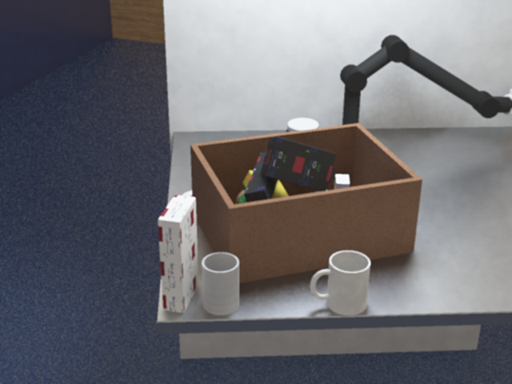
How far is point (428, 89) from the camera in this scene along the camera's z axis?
85.59 inches

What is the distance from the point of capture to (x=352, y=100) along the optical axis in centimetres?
200.9

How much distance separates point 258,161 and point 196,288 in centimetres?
32.7

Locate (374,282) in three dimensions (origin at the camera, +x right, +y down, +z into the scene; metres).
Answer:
(0.233, 0.178, 1.546)

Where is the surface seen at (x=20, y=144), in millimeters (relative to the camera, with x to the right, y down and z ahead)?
(-1206, -244, 4036)

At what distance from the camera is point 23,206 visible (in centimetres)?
345.6

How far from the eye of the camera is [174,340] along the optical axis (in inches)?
104.31

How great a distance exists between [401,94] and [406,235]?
0.669 meters

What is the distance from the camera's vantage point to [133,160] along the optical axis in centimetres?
387.9

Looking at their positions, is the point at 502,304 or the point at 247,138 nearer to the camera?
the point at 502,304

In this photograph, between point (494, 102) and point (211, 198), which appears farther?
point (494, 102)

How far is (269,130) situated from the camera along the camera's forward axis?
2.204 meters

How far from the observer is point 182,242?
1.394m

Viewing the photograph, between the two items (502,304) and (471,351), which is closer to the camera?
(502,304)

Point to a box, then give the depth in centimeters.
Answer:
(298, 164), 156.7 centimeters

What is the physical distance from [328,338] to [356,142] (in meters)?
0.950

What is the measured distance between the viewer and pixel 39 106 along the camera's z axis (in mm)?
4491

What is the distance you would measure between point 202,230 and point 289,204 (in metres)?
0.292
